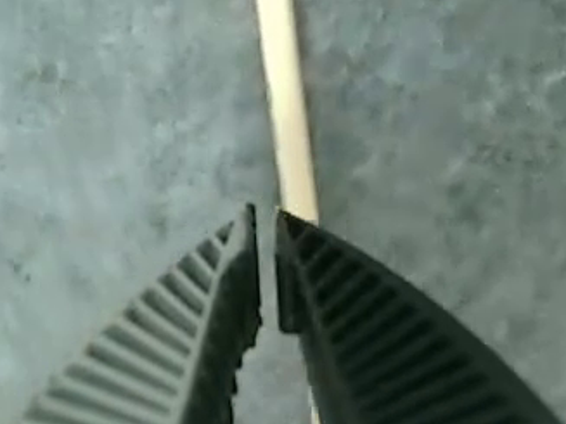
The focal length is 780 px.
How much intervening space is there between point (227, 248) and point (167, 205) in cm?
3.1

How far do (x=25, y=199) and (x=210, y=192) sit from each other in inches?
1.24

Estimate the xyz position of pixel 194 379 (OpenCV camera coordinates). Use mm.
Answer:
(-10, 19, 93)

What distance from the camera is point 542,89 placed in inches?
5.73

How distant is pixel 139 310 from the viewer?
0.342ft

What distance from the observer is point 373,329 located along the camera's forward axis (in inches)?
3.96

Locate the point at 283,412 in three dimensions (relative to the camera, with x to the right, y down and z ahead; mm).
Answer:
(0, 39, 156)

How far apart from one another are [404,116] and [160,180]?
4.6 centimetres

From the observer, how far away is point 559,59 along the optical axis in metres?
0.144

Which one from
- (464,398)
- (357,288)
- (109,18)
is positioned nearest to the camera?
(464,398)

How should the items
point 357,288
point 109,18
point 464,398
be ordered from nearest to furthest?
point 464,398
point 357,288
point 109,18

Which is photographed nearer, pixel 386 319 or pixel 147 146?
pixel 386 319

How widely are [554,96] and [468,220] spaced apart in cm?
2.9

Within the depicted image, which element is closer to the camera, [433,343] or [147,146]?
[433,343]

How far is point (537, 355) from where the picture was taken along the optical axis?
0.159 meters

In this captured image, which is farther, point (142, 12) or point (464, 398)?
point (142, 12)

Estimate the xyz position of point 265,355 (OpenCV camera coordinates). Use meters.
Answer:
(-0.003, 0.027, 0.153)

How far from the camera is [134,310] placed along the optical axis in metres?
0.104

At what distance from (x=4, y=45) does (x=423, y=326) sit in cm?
8.4

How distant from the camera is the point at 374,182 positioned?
14.6 centimetres

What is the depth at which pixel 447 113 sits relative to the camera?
14.5cm

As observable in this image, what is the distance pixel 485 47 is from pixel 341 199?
0.129ft

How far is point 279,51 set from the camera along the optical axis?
0.137 metres
